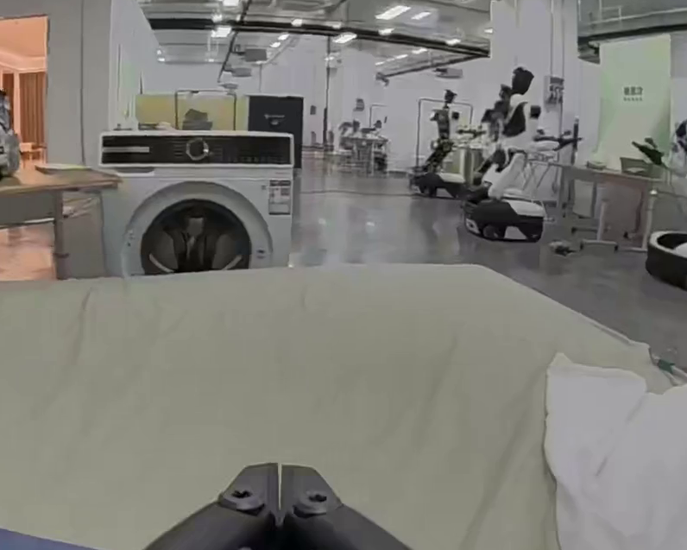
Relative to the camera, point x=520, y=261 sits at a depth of 12.1ft.
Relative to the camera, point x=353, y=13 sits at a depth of 25.2ft.
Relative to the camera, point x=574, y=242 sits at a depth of 14.2ft.
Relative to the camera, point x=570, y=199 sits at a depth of 18.8ft.
